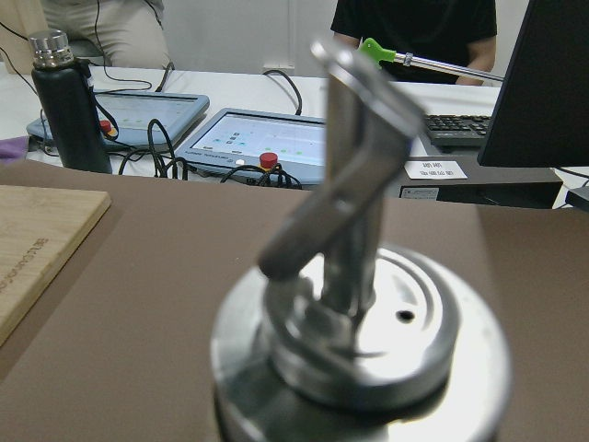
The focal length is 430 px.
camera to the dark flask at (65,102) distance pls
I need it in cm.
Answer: Roughly 60.7 cm
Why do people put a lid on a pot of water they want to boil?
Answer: To trap heat so it boils faster.
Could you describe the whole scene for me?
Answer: A shiny metal object with a lever-like top stands on a brown surface, with a wooden board off to the left. Behind it, a white table holds a dark bottle, two blue-grey devices with screens, black cables and a keyboard. Two people are partly visible at the back, one of them in a black top.
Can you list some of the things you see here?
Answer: There's a shiny metal object with a lever, a wooden board, a dark bottle, two tablet-like devices with screens, cables, a keyboard and part of a monitor.
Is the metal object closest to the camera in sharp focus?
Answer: No, it's blurry.
